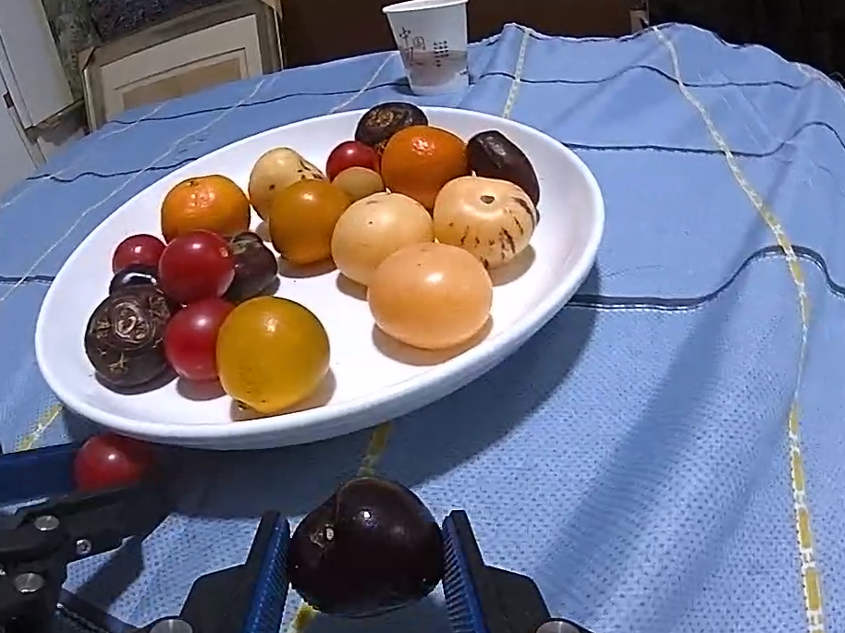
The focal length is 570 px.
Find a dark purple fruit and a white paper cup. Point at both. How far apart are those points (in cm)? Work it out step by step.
Dark purple fruit: pixel (365, 553), depth ≈ 10.8 cm
White paper cup: pixel (427, 27), depth ≈ 40.2 cm
Gap in the image plane ≈ 33.2 cm
Depth gap = 40.2 - 10.8 = 29.4 cm
Total distance = sqrt(gap in the image plane^2 + depth gap^2) = sqrt(33.2^2 + 29.4^2) = 44.3 cm
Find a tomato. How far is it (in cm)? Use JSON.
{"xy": [196, 264], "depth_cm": 20.3}
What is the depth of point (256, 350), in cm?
17.4
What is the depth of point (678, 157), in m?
0.294
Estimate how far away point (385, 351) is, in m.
0.206
